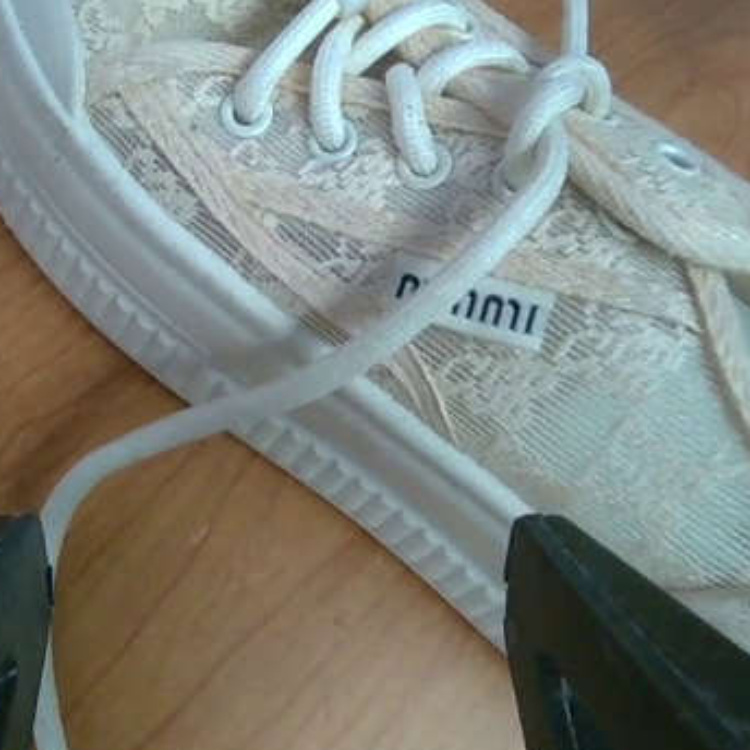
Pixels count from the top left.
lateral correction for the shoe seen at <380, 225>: Right 1.6 cm
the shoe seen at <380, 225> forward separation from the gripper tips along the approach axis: 5.7 cm
